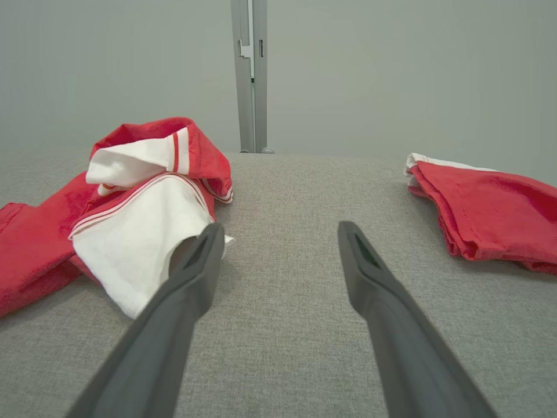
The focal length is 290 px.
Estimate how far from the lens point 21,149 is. 46.4 cm.
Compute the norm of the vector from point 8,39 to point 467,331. 105.8 cm.
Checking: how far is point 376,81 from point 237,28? 34.9 cm.
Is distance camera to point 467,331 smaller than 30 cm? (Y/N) Y.
